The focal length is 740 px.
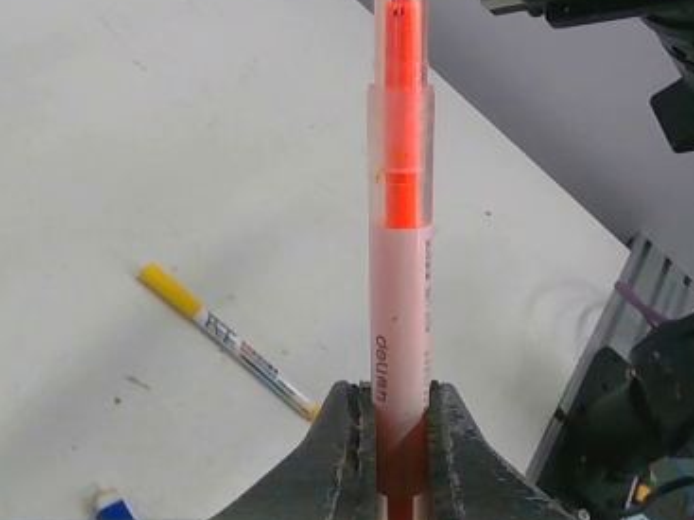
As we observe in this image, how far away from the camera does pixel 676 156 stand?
735mm

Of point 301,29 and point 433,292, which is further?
point 301,29

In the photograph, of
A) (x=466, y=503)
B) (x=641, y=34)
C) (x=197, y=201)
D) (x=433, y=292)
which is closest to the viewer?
(x=466, y=503)

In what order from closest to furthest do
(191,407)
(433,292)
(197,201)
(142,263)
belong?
(191,407)
(142,263)
(197,201)
(433,292)

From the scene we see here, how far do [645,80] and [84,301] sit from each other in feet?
1.839

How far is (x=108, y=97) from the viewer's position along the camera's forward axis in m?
0.543

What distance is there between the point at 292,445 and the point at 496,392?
0.181 meters

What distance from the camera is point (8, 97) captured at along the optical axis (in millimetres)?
503

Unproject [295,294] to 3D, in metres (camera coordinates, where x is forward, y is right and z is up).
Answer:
(0.516, -0.034, -0.024)

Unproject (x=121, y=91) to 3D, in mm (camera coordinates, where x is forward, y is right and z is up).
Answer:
(553, -160, 120)

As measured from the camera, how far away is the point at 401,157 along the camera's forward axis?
11.2cm

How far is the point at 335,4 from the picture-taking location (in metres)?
0.759

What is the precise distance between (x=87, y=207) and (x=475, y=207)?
338mm

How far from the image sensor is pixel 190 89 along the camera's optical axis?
587mm

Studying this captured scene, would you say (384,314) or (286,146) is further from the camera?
(286,146)

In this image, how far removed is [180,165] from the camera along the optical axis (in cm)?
53.7

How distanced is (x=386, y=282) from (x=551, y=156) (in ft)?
2.384

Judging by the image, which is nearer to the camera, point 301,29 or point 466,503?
point 466,503

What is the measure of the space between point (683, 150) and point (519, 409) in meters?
0.321

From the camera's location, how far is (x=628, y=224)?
79.4 cm

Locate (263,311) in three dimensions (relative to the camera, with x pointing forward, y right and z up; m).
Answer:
(0.496, -0.054, -0.034)

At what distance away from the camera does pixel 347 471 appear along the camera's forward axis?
96mm
